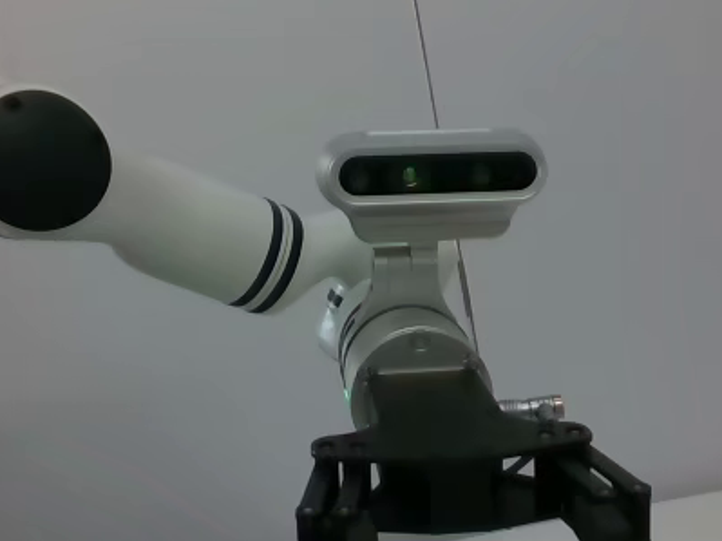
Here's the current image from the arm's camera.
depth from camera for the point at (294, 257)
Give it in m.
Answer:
~0.528 m
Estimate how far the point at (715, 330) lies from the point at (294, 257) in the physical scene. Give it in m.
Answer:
~0.458 m
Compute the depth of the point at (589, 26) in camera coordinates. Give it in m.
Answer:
~0.833 m
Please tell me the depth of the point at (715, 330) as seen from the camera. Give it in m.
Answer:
~0.860 m
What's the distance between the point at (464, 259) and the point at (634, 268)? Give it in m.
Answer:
~0.134 m
